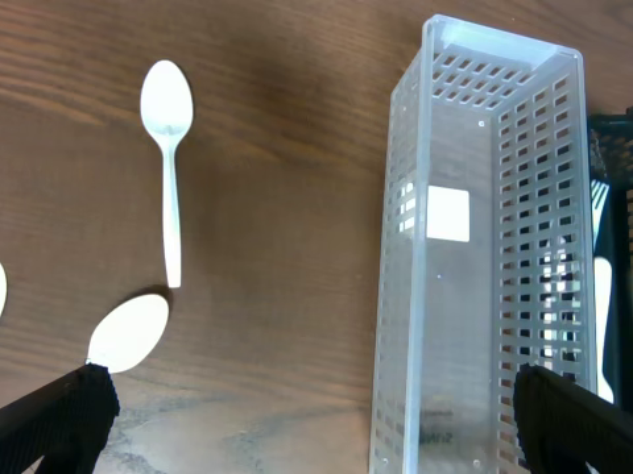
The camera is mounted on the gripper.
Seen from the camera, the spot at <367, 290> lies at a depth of 13.6 in.
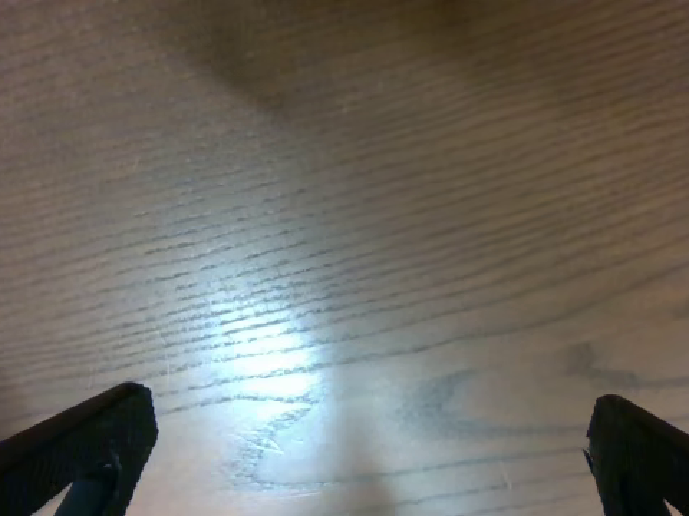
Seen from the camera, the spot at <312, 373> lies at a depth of 8.3 in.
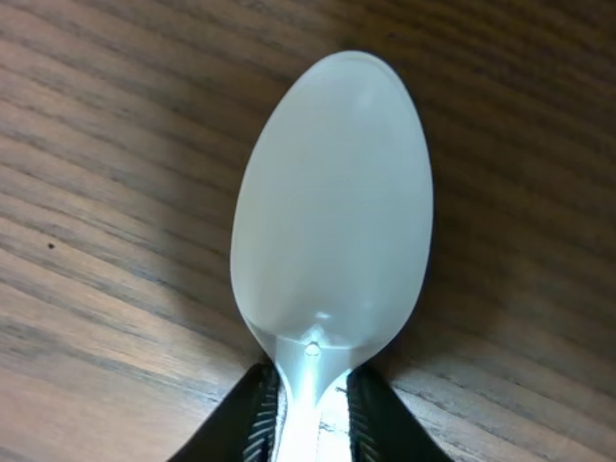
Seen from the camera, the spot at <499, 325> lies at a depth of 3.5 in.
